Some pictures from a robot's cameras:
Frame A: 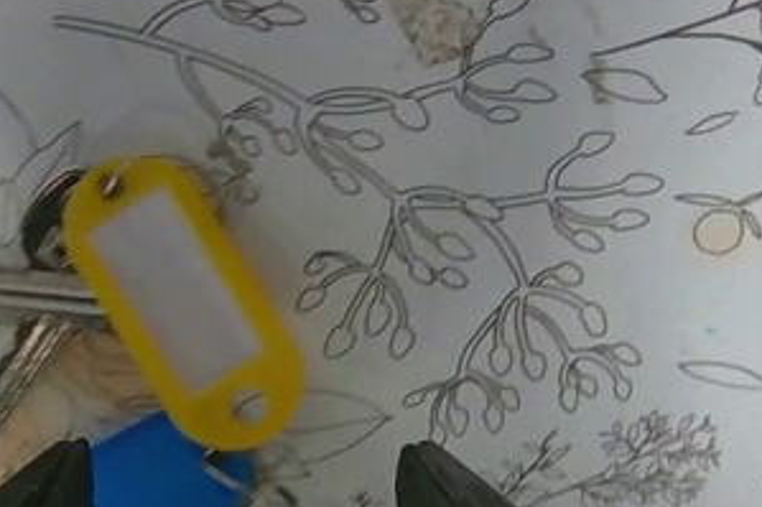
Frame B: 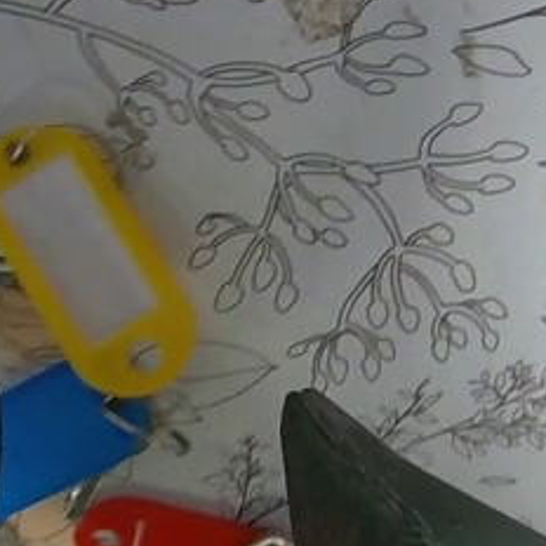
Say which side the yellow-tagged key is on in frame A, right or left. left
